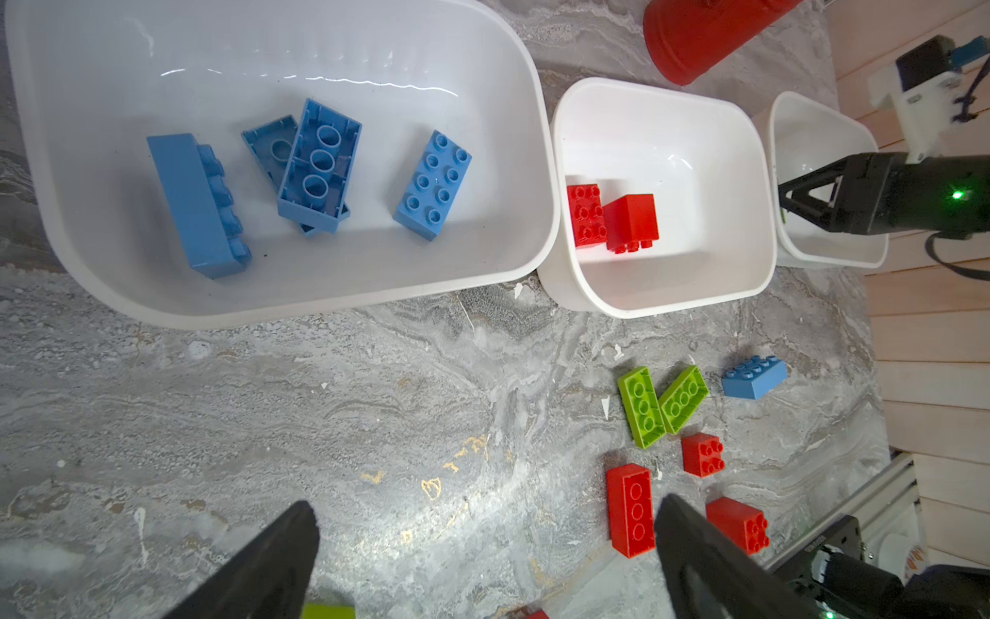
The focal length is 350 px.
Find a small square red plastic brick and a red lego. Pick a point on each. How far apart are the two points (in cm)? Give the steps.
Small square red plastic brick: pixel (703, 448), depth ≈ 33.5 cm
Red lego: pixel (630, 495), depth ≈ 29.1 cm
Gap across the image ≈ 9.1 cm
Depth gap = 33.5 - 29.1 = 4.4 cm
Straight-line distance = sqrt(gap across the image^2 + depth gap^2) = sqrt(9.1^2 + 4.4^2) = 10.1 cm
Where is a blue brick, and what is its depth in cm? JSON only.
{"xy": [191, 170], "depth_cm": 17.6}
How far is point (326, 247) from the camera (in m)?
0.226
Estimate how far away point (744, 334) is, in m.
0.401
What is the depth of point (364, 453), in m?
0.230
